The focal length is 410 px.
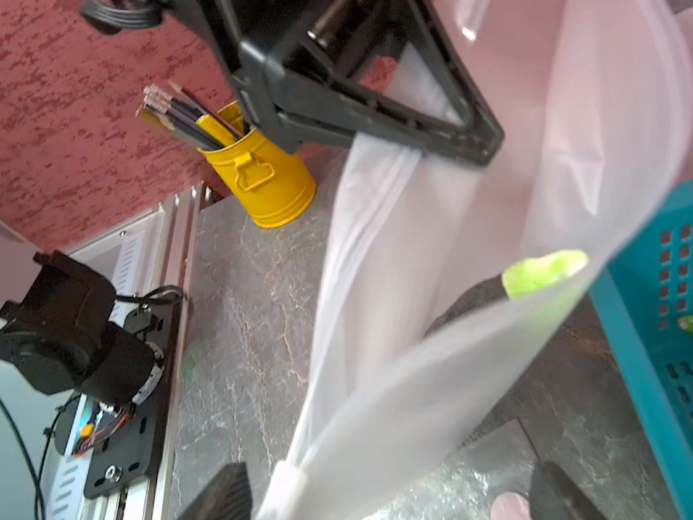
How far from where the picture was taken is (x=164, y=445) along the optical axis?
40.4 cm

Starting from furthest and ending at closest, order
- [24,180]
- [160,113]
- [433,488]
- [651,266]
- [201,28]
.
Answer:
[24,180] > [160,113] > [433,488] > [651,266] > [201,28]

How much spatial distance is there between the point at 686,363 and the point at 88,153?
2.346 feet

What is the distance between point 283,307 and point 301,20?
33.6 centimetres

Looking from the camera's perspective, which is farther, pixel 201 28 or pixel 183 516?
pixel 201 28

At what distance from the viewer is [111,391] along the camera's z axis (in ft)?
1.345

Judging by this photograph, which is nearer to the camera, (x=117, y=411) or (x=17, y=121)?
(x=117, y=411)

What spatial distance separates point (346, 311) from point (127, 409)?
15.10 inches

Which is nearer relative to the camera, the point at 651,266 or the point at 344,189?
the point at 344,189

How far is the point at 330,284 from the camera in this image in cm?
13.1

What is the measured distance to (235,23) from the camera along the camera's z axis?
0.128 meters

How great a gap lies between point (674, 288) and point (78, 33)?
64.5 centimetres

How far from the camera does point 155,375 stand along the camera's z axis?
1.432ft

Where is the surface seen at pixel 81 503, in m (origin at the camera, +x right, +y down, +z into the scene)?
(-0.234, 0.203, 0.401)

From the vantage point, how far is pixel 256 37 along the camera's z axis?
131mm

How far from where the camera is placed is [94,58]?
1.774ft

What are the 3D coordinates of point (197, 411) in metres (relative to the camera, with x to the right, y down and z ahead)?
(-0.137, 0.133, 0.410)

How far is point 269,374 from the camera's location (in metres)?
0.399

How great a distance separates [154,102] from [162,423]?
0.948 feet

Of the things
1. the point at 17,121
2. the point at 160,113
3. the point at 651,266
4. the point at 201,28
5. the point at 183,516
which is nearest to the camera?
the point at 183,516

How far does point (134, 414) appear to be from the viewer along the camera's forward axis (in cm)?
42.8

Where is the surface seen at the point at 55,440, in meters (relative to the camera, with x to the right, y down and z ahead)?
(-0.296, 0.174, 0.465)

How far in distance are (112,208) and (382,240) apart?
0.664m
